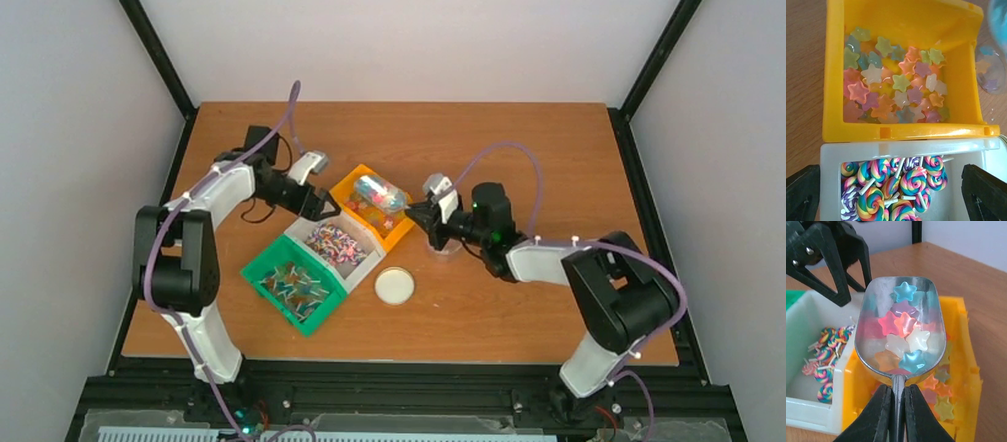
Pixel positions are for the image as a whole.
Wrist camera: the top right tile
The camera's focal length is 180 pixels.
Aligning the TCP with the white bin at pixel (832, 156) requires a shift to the left.
